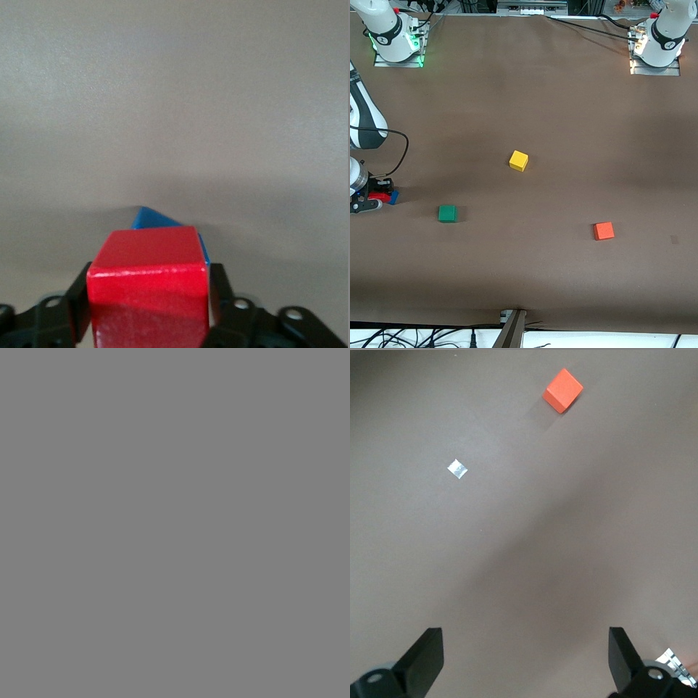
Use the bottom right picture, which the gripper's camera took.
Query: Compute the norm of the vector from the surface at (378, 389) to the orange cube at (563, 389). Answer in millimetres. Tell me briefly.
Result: That's roughly 325 millimetres.
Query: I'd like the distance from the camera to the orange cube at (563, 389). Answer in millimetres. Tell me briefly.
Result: I'd say 500 millimetres.
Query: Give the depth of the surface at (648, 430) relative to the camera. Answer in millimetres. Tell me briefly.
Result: 566 millimetres.
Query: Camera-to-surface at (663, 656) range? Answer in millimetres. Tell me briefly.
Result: Close to 655 millimetres.
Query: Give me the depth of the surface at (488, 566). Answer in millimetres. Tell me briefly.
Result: Estimated at 577 millimetres.
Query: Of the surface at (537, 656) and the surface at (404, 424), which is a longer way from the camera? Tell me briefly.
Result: The surface at (537, 656) is farther.
